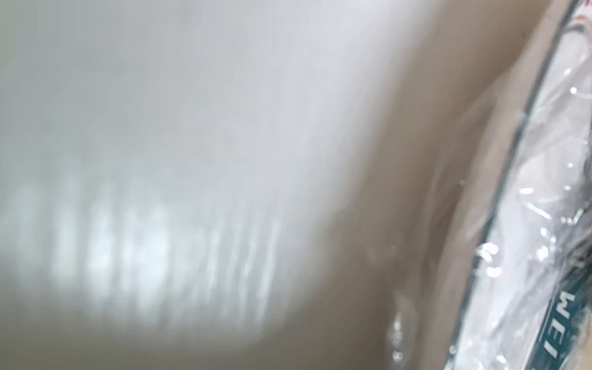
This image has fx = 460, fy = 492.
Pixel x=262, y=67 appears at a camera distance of 47 mm.
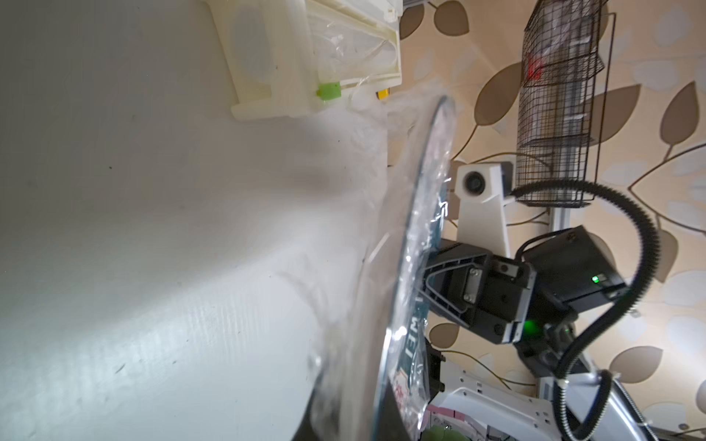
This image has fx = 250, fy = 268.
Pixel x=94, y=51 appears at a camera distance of 122 mm.
